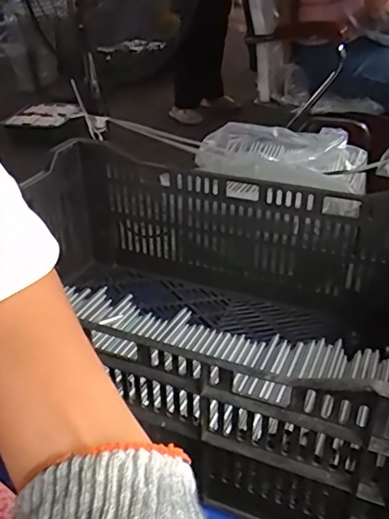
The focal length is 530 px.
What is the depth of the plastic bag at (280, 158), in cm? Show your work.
Edge pixels: (200, 143), (365, 163)
Real span ≈ 37.6 cm
Span in pixels = sqrt((365 - 200)^2 + (163 - 143)^2) = 166 px
Depth = focal length * real span / span in pixels = 530 * 37.6 / 166 = 120.0 cm
